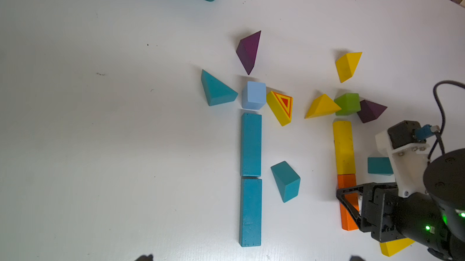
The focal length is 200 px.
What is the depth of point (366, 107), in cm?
36.4
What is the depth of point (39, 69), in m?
0.235
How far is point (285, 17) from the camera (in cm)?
35.5
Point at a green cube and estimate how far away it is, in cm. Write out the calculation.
Location: (348, 101)
Endpoints: (345, 93), (348, 114)
Span in the image = √((348 − 345)² + (114 − 93)²) = 21 px
Real span ≈ 3.6 cm
Depth = focal length × real span / span in the image = 200 × 3.6 / 21 = 34.3 cm
